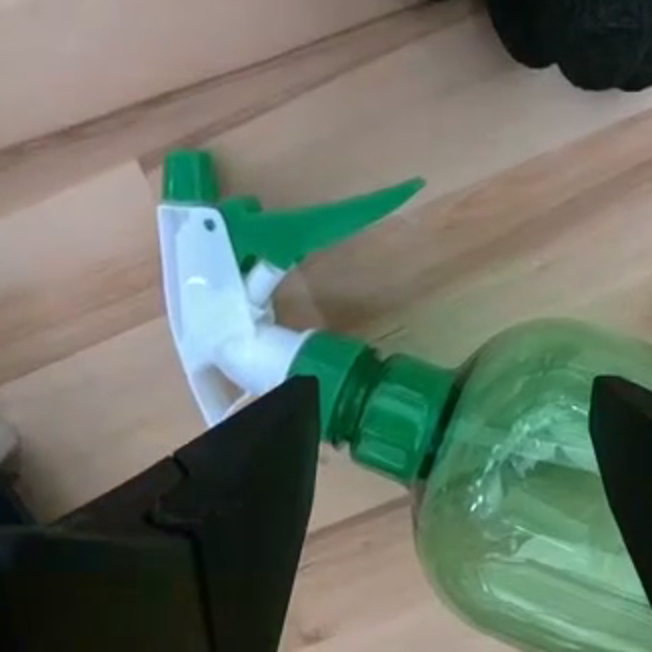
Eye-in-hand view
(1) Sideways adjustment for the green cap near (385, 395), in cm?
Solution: 1.5 cm to the left or so.
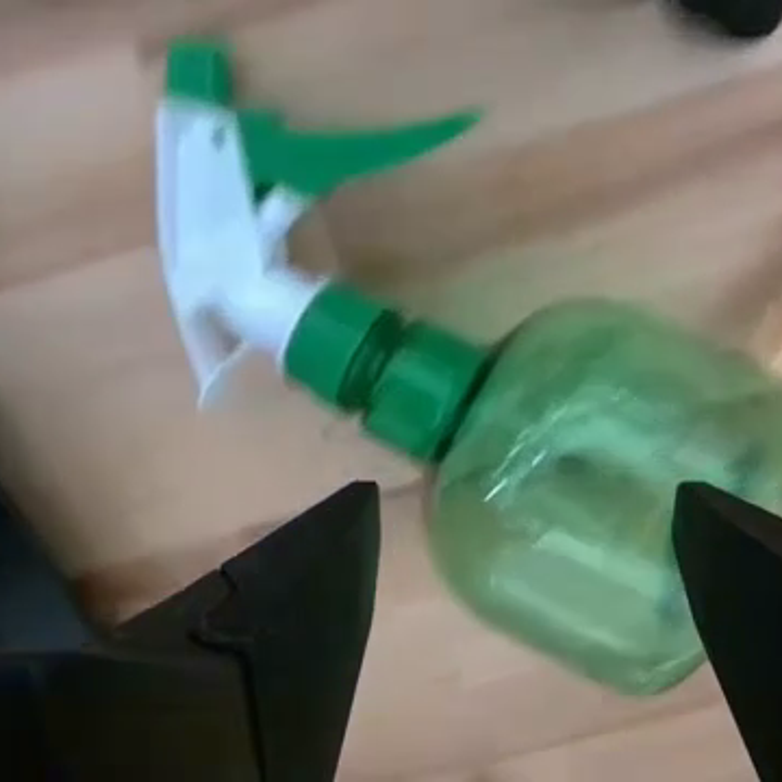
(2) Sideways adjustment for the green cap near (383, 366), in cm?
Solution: 3.1 cm to the left or so.
